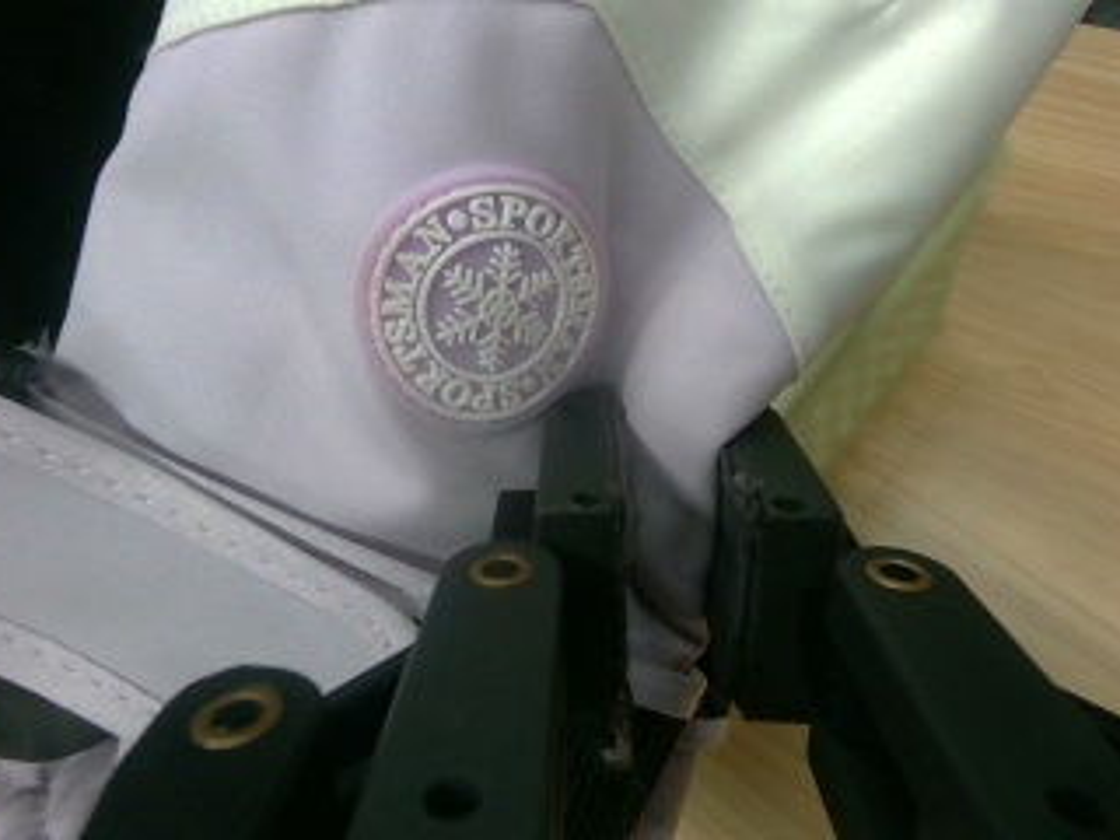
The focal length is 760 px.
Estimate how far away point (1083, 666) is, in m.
0.226
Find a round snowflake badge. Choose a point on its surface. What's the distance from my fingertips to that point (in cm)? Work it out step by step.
Where the fingertips would meet: at (640, 463), depth ≈ 11.2 cm
Round snowflake badge: at (488, 299), depth ≈ 9.0 cm
Forward = object depth - fingertip depth = 9.0 - 11.2 = -2.2 cm
Right of the fingertips ≈ -2.0 cm
Down from the fingertips ≈ -2.1 cm
Distance = √(forward² + right² + down²) = √((-2.2)² + (-2.0)² + (-2.1)²) = 3.6 cm
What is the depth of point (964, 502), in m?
0.261
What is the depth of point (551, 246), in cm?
8.9
